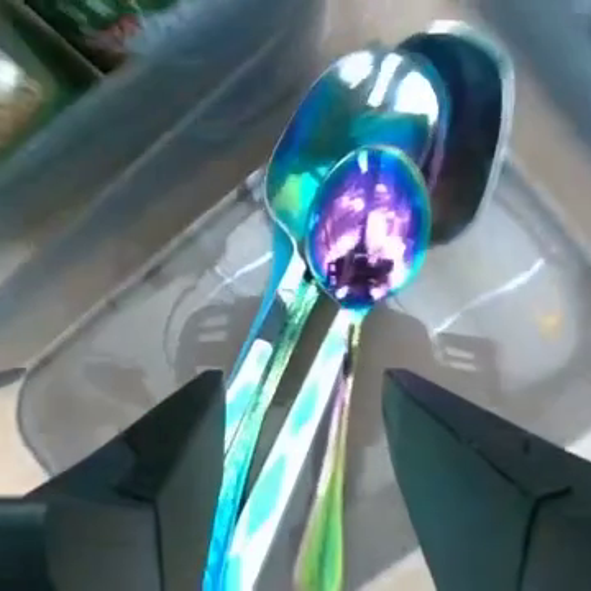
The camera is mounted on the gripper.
Operator: i'm wondering: would 1 centimeter forward take the fingertips past the utensil at (375, 100)? Yes or no?
Robot: No
Operator: In the camera frame, which vertical direction should the end effector take to avoid the iridescent spoon at (371, 220): down or up?
Robot: Down
Operator: Which way, up or down in the image, would the iridescent spoon at (371, 220) have to slide to end up at the utensil at (375, 100)?
Robot: Up
Operator: would sliding the gripper to the right take it further from the iridescent spoon at (371, 220)? Yes or no?
Robot: No
Operator: In the image, does the utensil at (375, 100) appear to the left of the gripper? Yes or no?
Robot: No
